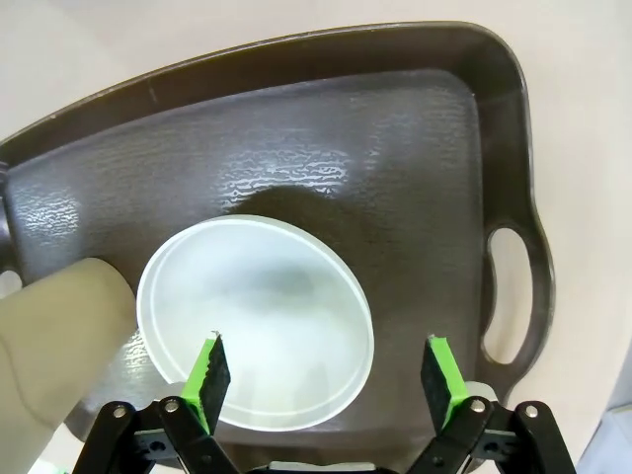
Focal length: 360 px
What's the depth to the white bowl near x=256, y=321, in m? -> About 0.206 m
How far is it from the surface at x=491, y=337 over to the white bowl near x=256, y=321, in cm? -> About 14.5 cm
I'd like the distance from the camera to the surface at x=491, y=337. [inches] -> About 8.0 in
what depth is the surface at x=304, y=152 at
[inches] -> About 7.1 in
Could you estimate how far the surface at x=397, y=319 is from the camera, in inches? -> About 8.1 in
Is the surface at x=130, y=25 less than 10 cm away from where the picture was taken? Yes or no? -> No
